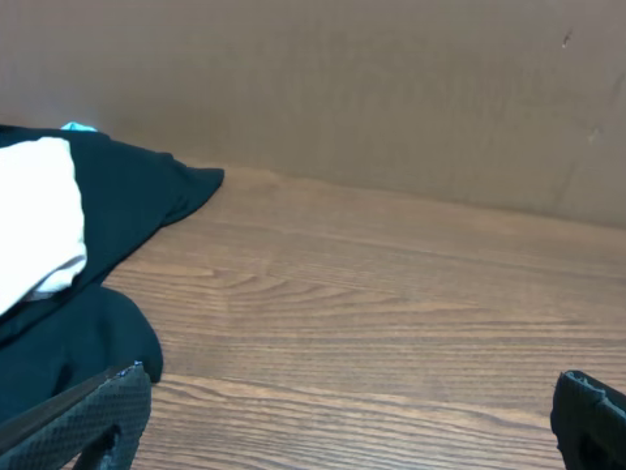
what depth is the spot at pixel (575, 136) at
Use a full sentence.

From the viewpoint of this photo, the spot at pixel (575, 136) is 55.7 cm away.

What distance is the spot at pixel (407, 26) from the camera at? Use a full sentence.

The z-distance from the camera to the spot at pixel (407, 26) is 48.7 cm.

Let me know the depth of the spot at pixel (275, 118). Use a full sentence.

The spot at pixel (275, 118) has a depth from the camera of 55.9 cm.

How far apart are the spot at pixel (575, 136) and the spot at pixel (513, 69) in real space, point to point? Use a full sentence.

The straight-line distance between the spot at pixel (575, 136) and the spot at pixel (513, 69) is 14.3 cm.

